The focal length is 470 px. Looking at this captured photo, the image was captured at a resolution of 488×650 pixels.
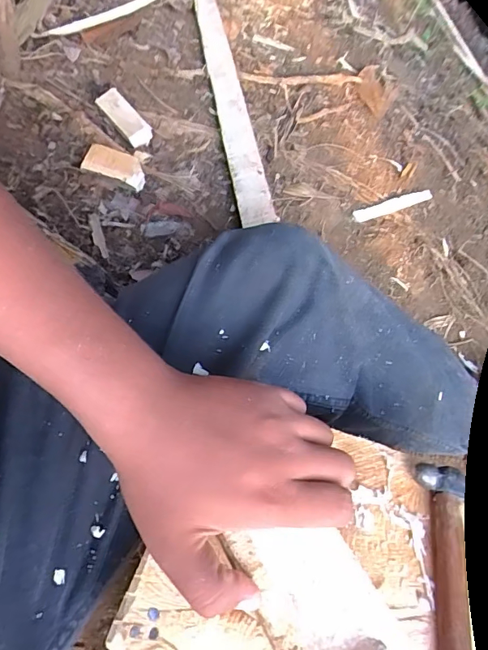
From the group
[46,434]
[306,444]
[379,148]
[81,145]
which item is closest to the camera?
[306,444]

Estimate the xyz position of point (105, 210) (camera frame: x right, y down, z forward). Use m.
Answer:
(-0.196, -0.163, 0.665)

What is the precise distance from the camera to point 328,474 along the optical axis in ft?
0.900

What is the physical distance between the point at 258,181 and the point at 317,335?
1.241ft

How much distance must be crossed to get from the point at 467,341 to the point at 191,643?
638 millimetres

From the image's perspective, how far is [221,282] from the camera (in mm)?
394

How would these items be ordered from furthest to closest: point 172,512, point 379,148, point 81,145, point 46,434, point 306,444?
point 379,148, point 81,145, point 46,434, point 306,444, point 172,512

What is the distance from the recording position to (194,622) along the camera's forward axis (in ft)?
0.898

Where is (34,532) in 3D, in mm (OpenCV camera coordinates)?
(-128, 127, 285)

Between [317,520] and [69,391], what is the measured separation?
0.503 ft

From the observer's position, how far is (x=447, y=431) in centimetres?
54.4

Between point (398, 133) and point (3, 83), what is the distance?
2.444ft

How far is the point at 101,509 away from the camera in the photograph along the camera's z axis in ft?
1.030

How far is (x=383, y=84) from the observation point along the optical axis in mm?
1098

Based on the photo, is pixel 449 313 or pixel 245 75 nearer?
pixel 449 313

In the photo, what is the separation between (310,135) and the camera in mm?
875

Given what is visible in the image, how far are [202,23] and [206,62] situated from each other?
0.742 ft

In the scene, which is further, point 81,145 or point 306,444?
point 81,145

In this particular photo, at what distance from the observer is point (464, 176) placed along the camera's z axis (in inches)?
42.45

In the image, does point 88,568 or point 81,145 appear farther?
point 81,145

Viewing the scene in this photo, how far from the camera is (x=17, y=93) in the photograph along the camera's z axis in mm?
717

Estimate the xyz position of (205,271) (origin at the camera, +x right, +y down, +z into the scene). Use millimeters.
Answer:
(-32, -45, 395)

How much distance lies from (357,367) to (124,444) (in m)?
0.260
